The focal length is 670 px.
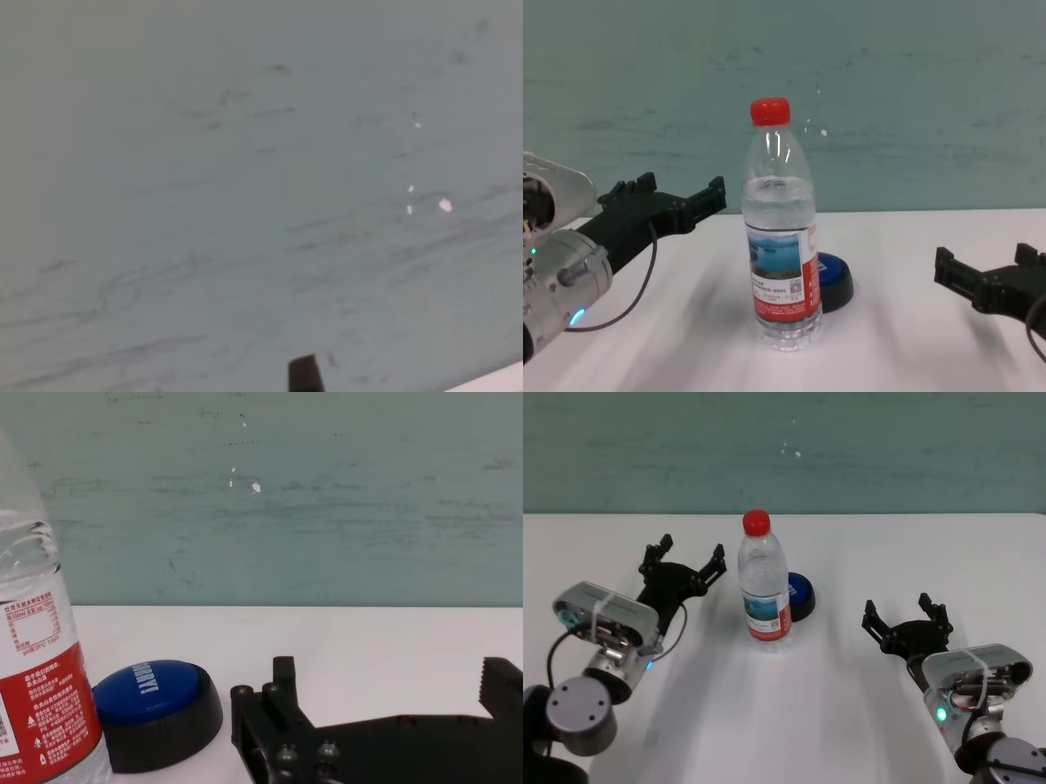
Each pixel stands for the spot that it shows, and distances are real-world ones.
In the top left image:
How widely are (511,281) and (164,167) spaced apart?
25.3cm

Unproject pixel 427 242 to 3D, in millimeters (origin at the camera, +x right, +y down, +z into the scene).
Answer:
(113, 32, 449)

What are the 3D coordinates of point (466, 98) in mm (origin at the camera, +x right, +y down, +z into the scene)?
(138, -66, 448)

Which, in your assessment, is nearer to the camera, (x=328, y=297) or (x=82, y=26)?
(x=82, y=26)

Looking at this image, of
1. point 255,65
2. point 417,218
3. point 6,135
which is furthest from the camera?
point 417,218

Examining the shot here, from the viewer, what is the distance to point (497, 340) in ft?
1.528

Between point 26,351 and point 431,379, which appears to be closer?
point 26,351

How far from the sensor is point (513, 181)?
0.459 meters

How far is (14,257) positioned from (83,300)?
4.5 cm

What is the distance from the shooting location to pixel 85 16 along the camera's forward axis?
395mm

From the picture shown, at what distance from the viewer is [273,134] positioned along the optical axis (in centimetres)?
42.3

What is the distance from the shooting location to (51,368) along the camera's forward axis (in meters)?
0.405

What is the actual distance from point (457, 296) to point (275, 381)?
5.48 inches

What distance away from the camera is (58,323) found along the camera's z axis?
40.4 cm

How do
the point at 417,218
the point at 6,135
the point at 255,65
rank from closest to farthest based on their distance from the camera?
the point at 6,135
the point at 255,65
the point at 417,218

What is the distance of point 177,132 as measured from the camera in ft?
1.346

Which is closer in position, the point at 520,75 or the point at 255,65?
the point at 255,65

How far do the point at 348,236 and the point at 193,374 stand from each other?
133mm

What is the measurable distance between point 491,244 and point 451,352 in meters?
0.080

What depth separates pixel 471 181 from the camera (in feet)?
1.486

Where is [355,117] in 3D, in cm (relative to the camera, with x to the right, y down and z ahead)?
(6.1, -5.1, 43.3)

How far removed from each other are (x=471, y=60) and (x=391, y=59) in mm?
57

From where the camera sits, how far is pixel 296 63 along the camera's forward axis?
422 mm
